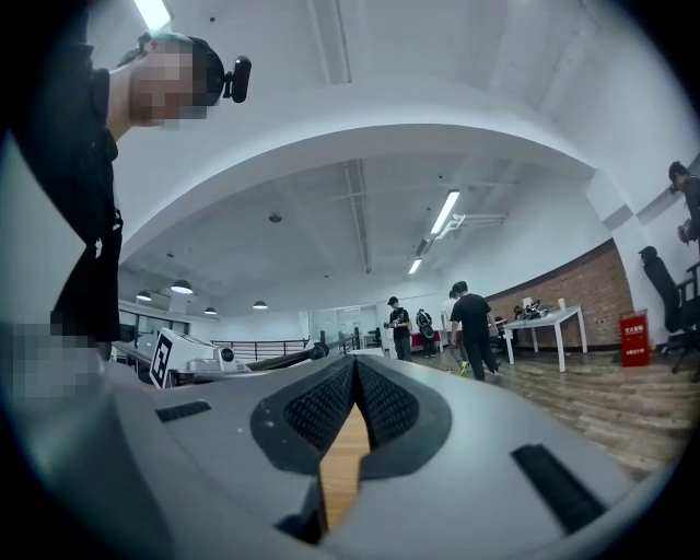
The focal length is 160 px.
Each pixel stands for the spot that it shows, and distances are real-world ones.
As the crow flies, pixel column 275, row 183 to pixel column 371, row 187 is 1.66 metres.
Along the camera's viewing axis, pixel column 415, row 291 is 5.71 metres out.
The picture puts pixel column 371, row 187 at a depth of 2.75 metres.
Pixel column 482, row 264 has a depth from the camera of 3.66 metres.
